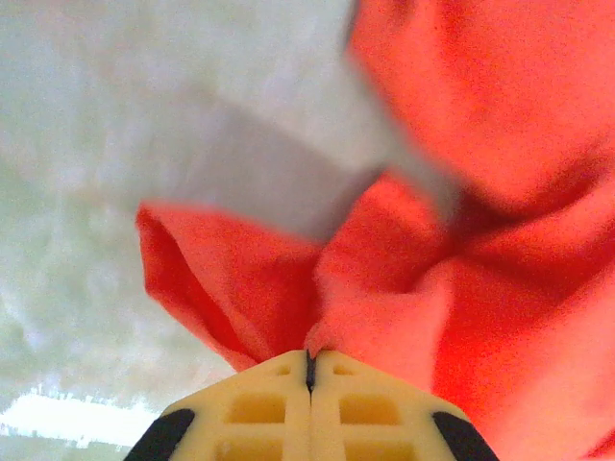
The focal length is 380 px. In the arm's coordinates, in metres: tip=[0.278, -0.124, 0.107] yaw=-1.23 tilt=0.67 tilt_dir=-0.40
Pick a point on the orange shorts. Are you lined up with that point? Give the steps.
Orange shorts: at (500, 288)
Spot straight below the gripper: (229, 293)
Gap right in the image: about 0.126 m
Gap up in the image: about -0.001 m
Image right, in the arm's axes = (cos(yaw), sin(yaw)) = (cos(-1.23), sin(-1.23)) = (0.334, -0.942)
Image up, in the arm's axes = (-sin(yaw), cos(yaw)) = (0.942, 0.334)
Move = gap right * image right + gap up * image up = 0.126 * (0.334, -0.942) + (-0.001) * (0.942, 0.334) = (0.041, -0.119) m
Goal = tip + move = (0.278, -0.124) + (0.041, -0.119) = (0.319, -0.243) m
Distance to move = sqrt(0.041^2 + (-0.119)^2) = 0.126 m
Lined up (within 0.02 m)? 0.126 >= 0.02, so no
